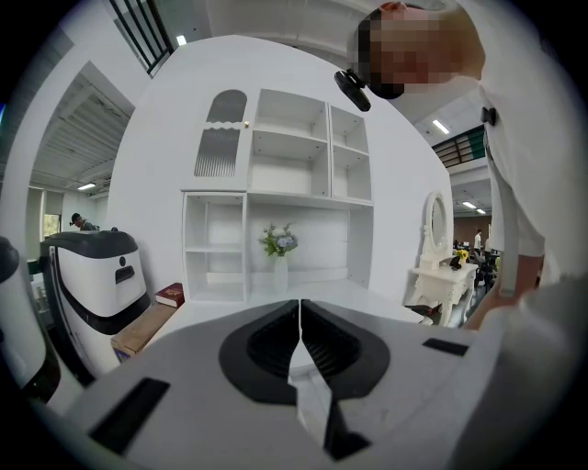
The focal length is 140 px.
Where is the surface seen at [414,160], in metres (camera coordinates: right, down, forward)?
(1.301, -0.817, 1.156)

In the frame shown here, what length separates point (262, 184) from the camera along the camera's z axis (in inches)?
32.33

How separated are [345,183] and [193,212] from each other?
0.99 m

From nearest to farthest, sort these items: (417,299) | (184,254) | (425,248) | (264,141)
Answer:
(184,254) → (264,141) → (417,299) → (425,248)

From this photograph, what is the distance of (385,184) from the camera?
1020mm

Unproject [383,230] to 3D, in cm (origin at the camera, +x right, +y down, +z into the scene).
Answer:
(69.9, -2.2, 102.1)

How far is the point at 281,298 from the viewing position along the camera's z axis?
66.6 centimetres

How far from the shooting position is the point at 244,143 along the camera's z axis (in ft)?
1.78

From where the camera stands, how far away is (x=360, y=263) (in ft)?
2.81

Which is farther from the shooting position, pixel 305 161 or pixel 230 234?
pixel 305 161

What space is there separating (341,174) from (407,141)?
109.7cm

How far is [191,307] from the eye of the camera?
483 millimetres

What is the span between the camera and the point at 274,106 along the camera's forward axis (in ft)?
2.31

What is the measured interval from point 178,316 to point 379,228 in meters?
1.33

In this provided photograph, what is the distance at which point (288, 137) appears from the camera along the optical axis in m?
0.63

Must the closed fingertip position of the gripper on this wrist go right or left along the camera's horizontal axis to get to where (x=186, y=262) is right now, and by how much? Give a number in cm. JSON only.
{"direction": "left", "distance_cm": 49.7}

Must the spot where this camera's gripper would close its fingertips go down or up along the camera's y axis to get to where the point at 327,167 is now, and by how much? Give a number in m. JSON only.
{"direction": "up", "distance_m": 0.402}

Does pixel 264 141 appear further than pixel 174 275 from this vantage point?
No

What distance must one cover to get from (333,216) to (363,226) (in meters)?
0.22

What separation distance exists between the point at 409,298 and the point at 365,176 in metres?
1.40

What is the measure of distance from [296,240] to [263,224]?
269 mm

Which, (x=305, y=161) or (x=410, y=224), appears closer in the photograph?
(x=305, y=161)

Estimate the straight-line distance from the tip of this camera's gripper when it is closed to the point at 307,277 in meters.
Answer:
0.83

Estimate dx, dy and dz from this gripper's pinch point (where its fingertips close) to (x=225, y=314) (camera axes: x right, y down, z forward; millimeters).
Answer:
(-301, 277, 370)

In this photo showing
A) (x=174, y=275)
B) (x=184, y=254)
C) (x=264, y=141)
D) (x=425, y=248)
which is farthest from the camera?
(x=425, y=248)

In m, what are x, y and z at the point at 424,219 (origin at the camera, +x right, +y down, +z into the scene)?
(1.374, -0.149, 1.194)

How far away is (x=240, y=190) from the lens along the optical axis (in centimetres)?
55.3
